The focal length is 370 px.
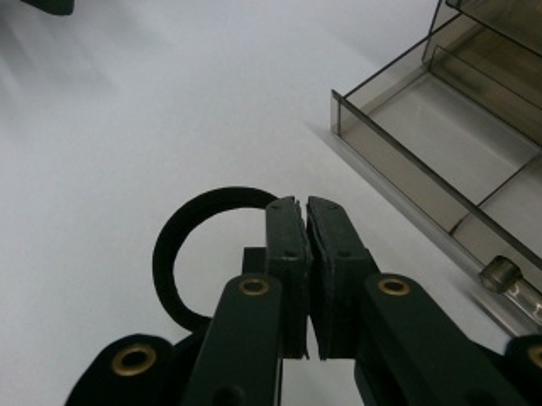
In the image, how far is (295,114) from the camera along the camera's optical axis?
0.204 meters

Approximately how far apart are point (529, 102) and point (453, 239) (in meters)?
0.074

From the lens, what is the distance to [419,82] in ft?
0.671

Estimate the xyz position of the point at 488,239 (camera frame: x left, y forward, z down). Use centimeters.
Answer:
(-8.2, 13.7, 1.4)

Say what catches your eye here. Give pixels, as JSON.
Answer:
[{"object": "black ring", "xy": [165, 261]}]

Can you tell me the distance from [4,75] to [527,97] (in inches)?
12.35

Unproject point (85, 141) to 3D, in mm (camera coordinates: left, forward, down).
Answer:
(107, 212, -36)

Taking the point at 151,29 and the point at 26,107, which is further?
the point at 151,29

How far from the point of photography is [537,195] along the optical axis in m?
0.165

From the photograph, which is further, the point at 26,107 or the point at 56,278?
the point at 26,107

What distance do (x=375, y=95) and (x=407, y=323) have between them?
0.526 ft

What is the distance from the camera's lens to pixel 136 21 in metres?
0.262

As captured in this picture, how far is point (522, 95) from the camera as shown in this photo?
169mm

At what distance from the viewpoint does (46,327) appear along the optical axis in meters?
0.162

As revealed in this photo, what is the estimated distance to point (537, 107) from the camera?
0.545 feet

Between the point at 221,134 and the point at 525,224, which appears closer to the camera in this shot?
the point at 525,224

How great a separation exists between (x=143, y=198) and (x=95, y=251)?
3.4cm

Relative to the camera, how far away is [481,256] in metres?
0.149
